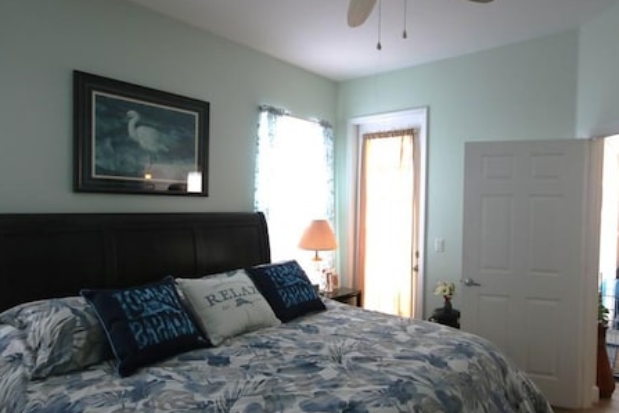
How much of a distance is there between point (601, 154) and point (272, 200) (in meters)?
2.69

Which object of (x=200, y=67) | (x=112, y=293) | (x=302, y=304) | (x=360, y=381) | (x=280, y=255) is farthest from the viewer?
(x=280, y=255)

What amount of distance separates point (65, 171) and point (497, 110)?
3.25 m

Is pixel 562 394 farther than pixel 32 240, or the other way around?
pixel 562 394

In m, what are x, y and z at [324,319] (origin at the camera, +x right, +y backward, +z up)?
(0.11, -2.58, -0.73)

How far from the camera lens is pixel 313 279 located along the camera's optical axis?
158 inches

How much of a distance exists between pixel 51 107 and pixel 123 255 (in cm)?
96

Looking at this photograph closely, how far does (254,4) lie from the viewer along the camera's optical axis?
8.98ft

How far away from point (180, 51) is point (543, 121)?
289 cm

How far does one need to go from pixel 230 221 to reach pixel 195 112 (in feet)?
2.85

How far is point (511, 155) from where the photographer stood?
2.98 metres

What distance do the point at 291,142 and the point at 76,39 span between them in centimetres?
186

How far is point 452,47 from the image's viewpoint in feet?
10.9

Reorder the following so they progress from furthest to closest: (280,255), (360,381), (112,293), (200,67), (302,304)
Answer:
(280,255) → (200,67) → (302,304) → (112,293) → (360,381)

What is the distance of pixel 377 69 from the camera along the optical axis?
3.97 meters

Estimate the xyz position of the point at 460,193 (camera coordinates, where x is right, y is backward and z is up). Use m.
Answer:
(1.38, -3.49, 0.12)

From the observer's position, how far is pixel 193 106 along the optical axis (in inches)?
122

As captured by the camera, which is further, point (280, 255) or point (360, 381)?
point (280, 255)

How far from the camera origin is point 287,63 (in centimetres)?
385

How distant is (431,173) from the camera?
3.70 meters

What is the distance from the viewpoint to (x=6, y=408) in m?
1.63

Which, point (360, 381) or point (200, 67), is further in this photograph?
point (200, 67)

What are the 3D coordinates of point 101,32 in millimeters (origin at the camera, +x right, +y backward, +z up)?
(-1297, -2666, 1100)
